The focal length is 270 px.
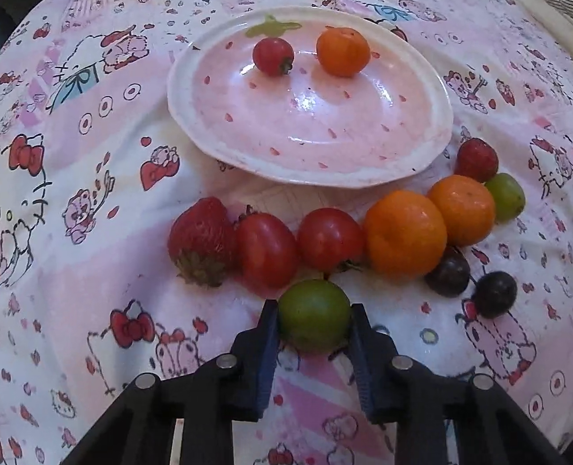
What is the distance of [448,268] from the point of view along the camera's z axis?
12.0 cm

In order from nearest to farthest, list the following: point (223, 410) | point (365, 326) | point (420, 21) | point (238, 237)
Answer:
point (223, 410), point (365, 326), point (238, 237), point (420, 21)

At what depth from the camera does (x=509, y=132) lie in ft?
0.506

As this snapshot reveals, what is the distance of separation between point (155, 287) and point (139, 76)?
0.507ft

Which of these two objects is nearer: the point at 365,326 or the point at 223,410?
the point at 223,410

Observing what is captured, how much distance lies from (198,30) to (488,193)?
0.834 feet

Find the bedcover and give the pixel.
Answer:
[66, 267]

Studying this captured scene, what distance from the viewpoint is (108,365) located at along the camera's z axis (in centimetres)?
10.0

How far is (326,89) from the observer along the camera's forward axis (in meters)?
0.182

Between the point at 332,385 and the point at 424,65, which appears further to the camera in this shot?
the point at 424,65

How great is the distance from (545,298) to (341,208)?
0.149 m

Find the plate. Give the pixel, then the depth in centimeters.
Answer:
[427, 103], 16.6 centimeters

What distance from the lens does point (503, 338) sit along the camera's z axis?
4.20 inches

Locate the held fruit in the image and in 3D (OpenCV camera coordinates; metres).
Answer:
[314, 315], at (0.010, 0.032, 0.103)

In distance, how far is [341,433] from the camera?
0.087 m

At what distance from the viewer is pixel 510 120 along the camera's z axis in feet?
0.584

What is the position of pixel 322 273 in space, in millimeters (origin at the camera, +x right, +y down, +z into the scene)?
(17, 19, 129)

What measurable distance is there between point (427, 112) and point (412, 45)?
0.296ft

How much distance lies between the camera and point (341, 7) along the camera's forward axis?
7.46 inches

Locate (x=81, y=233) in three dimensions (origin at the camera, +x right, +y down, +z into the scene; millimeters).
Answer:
(-120, 0, 126)
